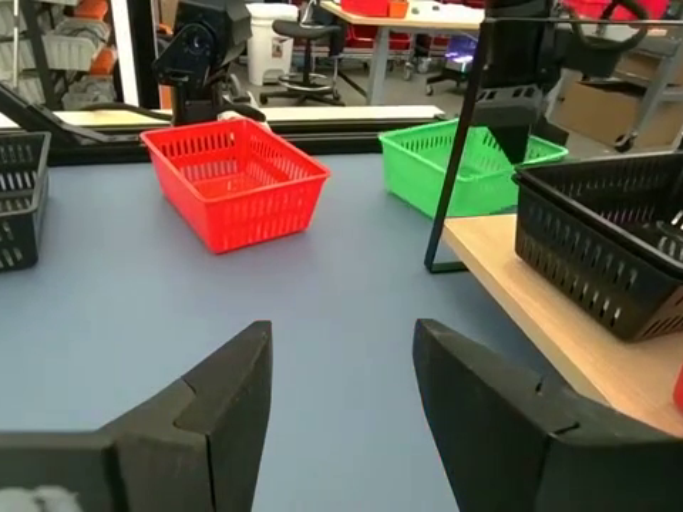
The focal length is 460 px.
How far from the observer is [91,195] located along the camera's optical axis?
0.416m

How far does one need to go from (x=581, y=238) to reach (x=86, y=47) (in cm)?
255.9

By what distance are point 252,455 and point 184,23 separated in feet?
1.497

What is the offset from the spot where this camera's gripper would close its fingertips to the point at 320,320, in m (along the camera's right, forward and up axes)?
(-0.014, 0.202, -0.025)

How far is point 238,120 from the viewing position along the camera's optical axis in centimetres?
45.3

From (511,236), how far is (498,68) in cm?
12.8

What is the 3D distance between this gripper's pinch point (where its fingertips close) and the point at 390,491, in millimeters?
144

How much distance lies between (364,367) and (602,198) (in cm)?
20.4

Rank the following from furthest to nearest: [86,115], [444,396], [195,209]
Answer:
[86,115] > [195,209] > [444,396]

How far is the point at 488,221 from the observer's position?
1.160 ft

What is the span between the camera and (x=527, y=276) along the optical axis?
0.979 feet

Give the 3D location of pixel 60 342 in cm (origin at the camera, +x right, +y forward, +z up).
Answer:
(-17.2, 26.5, -5.3)

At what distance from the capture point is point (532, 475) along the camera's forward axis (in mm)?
64

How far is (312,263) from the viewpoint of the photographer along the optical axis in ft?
1.198

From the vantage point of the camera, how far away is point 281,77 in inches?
125.14

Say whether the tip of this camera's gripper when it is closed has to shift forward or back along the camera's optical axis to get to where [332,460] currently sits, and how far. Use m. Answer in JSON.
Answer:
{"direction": "forward", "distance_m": 0.117}

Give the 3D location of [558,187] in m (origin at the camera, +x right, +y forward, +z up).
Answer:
(0.139, 0.312, 0.045)

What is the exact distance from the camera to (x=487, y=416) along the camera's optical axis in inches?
2.95

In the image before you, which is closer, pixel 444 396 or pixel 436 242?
pixel 444 396

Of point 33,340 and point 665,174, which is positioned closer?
point 33,340

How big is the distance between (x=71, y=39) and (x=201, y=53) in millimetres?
2199

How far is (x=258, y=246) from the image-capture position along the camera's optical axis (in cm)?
37.8

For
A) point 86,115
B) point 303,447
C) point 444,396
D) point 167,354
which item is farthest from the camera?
point 86,115

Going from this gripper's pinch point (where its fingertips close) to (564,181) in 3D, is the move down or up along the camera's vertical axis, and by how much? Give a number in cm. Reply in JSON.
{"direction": "up", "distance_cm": 6.7}

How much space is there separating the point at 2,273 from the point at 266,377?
31.7 centimetres

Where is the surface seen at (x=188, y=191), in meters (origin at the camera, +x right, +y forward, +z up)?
(-0.117, 0.341, 0.049)

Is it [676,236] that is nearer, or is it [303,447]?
[303,447]
